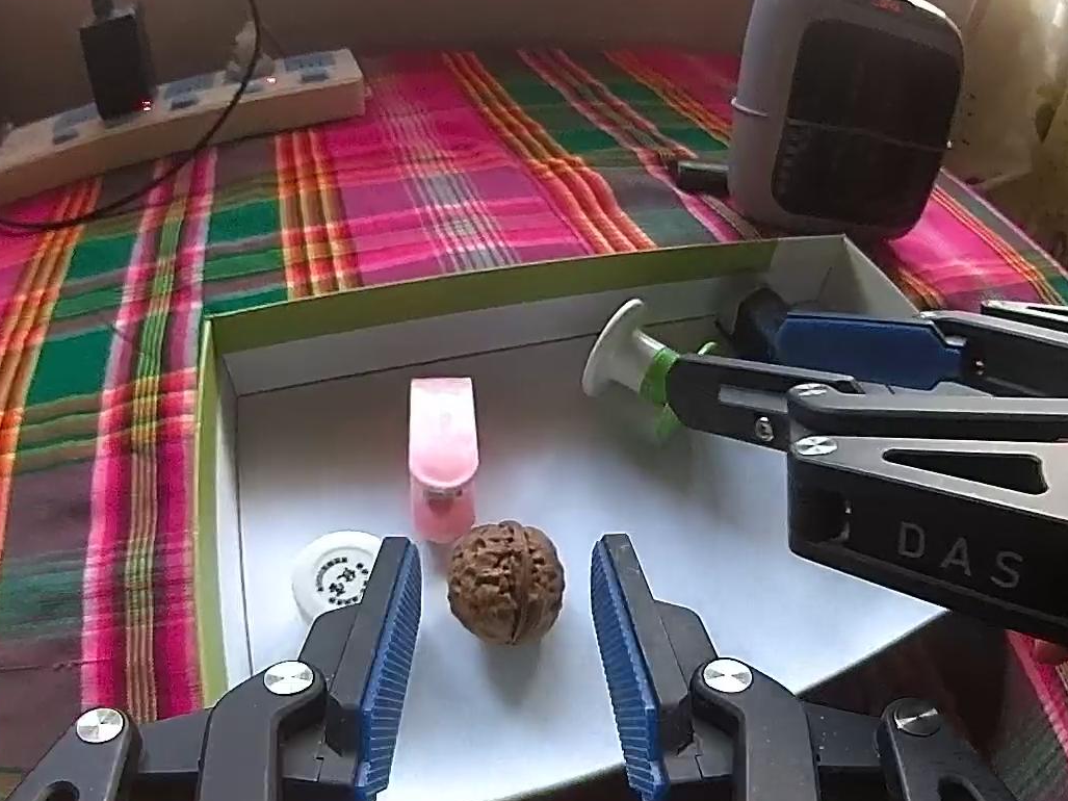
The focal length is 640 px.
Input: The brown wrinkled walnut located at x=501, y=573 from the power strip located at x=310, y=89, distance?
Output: 0.320 metres
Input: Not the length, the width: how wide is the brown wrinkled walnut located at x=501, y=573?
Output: 0.027 metres
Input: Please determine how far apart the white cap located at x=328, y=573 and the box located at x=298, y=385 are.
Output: 0.082 metres
